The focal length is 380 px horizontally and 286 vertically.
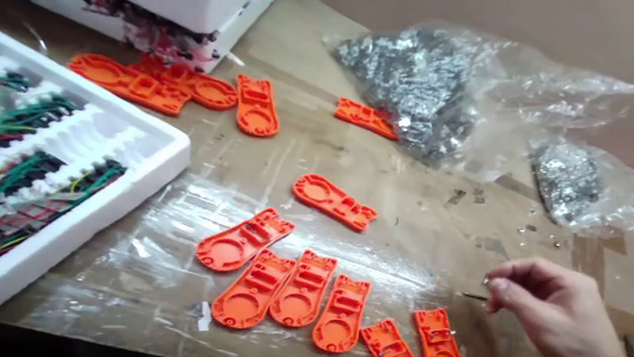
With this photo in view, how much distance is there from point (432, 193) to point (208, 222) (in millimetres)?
259

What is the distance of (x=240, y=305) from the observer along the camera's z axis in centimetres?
28.6

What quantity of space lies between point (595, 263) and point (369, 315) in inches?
14.91

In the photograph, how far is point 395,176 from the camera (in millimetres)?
450

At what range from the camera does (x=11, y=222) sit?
255 mm

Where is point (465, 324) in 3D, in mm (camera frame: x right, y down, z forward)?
(155, 194, 345)

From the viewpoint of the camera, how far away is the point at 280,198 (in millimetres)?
379

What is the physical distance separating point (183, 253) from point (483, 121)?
424mm

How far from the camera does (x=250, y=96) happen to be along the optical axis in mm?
439

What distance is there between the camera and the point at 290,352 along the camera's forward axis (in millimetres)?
274

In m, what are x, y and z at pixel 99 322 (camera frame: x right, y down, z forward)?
(-0.154, 0.131, 0.258)

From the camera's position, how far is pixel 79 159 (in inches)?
12.33

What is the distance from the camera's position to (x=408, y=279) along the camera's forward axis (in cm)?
35.8

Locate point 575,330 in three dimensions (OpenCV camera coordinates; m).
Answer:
(0.199, 0.147, 0.241)

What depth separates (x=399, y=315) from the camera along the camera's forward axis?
1.077ft

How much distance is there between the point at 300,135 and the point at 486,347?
1.168ft
